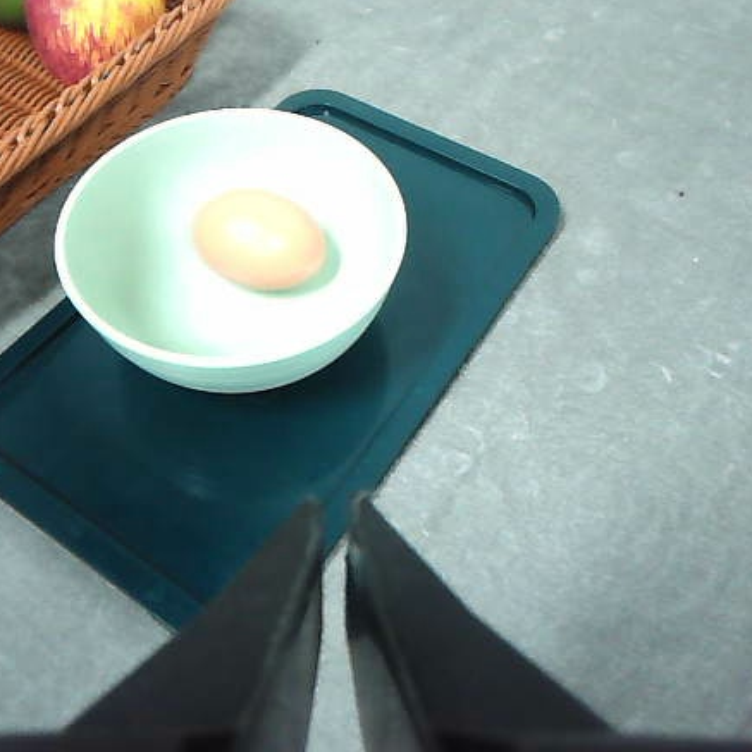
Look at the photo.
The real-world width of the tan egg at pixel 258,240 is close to 4.4 centimeters.
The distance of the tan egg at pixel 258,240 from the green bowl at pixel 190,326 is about 4.8 centimeters.
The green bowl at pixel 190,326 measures 13.1 centimeters across.
